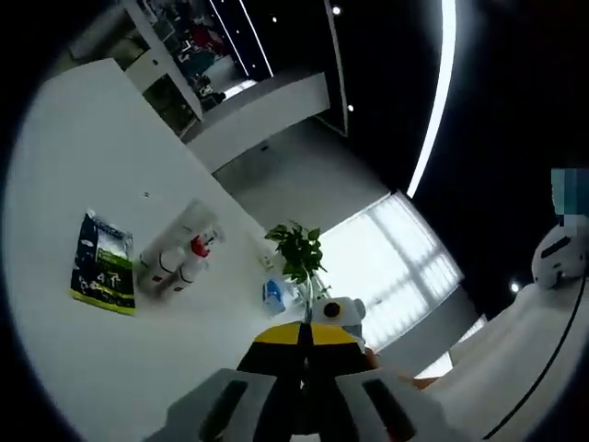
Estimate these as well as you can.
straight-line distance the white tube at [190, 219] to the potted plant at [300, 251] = 0.83 m
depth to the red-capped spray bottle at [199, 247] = 0.28 m
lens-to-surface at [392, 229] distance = 2.55 m
